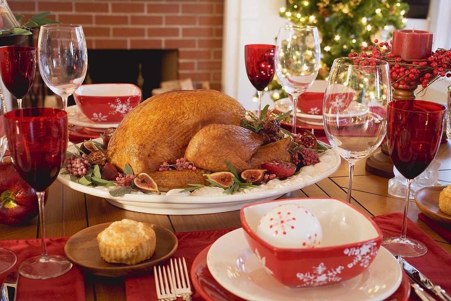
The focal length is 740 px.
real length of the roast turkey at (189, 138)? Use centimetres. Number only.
30

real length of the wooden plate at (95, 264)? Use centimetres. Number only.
14

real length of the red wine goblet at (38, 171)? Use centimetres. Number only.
22

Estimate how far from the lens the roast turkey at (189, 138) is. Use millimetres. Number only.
1250

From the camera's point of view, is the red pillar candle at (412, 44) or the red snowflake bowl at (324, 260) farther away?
red pillar candle

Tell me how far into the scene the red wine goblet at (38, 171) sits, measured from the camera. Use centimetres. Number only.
95

